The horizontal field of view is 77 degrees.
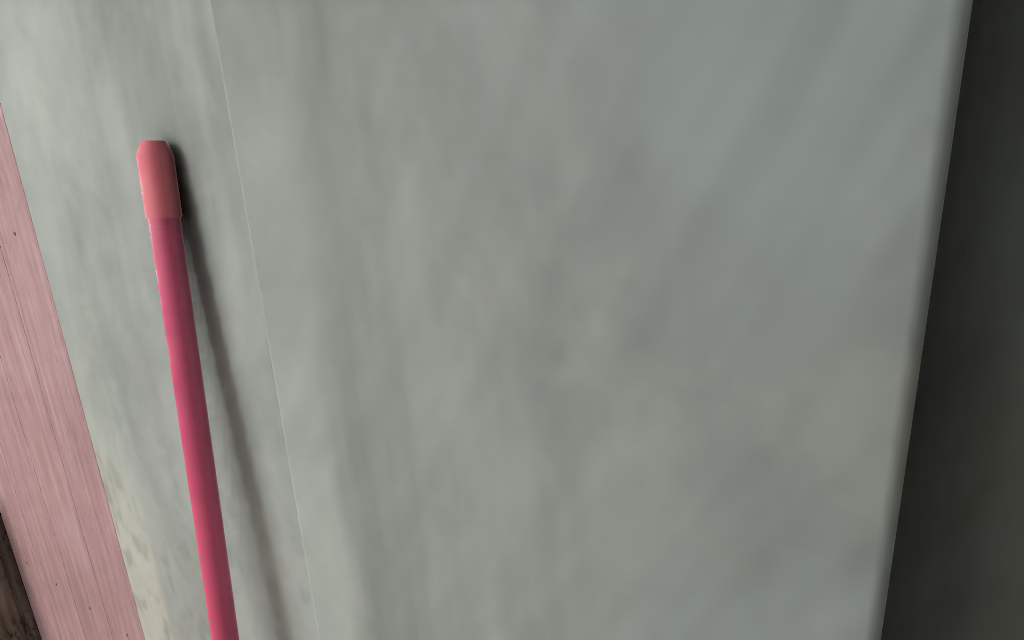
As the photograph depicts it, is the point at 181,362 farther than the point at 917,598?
Yes

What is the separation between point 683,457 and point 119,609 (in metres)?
1.311

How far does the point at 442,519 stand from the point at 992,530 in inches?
8.48

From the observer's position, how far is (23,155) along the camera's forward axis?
0.615m

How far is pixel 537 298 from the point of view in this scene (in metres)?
0.206

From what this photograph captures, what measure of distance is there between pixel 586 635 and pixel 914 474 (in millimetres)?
148

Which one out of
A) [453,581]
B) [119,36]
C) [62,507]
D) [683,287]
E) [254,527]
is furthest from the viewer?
[62,507]

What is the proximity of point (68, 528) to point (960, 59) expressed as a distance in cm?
145.2

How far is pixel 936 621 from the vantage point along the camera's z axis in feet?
0.900

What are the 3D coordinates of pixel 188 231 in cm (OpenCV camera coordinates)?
(-24.9, -6.8, 49.9)

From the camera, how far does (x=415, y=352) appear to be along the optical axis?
0.798ft

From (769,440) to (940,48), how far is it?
10.1 cm

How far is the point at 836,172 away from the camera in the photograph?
0.151 m

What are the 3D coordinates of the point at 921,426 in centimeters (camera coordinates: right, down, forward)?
(16.2, 4.2, 25.7)

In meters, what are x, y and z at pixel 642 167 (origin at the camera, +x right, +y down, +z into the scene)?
(0.035, -0.041, 0.176)

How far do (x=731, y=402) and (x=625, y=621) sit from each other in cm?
9.4

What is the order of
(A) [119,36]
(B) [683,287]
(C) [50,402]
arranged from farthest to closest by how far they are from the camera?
(C) [50,402] > (A) [119,36] > (B) [683,287]

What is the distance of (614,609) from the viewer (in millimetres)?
225

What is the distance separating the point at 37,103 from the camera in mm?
572

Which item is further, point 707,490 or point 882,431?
point 707,490

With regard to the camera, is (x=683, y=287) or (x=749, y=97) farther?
(x=683, y=287)

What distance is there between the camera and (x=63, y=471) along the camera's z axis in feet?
3.673

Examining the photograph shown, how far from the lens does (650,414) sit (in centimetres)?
19.6
